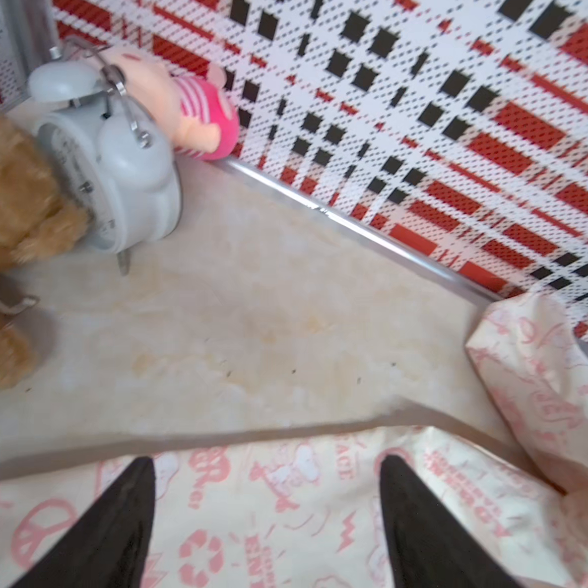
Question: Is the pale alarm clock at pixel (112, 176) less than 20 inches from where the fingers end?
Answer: yes

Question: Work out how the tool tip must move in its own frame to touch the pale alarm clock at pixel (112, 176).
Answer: 3.9 inches left, then 1.8 inches up, then 6.4 inches forward

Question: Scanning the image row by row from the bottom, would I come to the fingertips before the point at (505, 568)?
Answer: no

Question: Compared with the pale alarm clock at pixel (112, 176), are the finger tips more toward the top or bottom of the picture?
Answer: bottom

